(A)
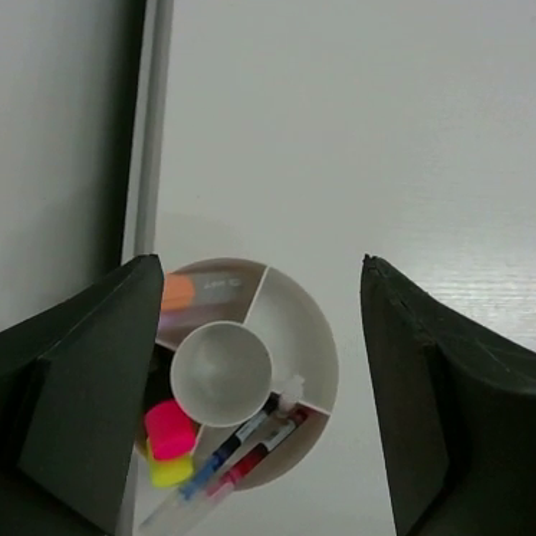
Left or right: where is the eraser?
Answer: left
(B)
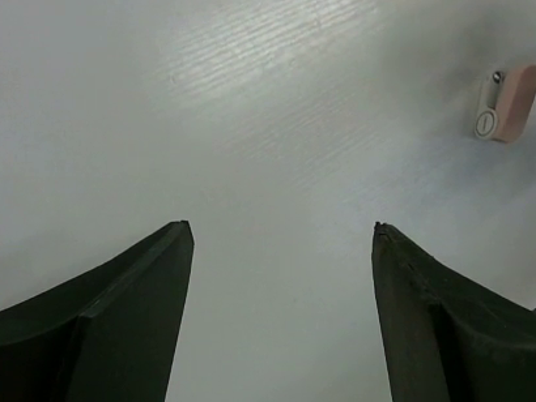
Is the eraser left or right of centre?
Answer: right
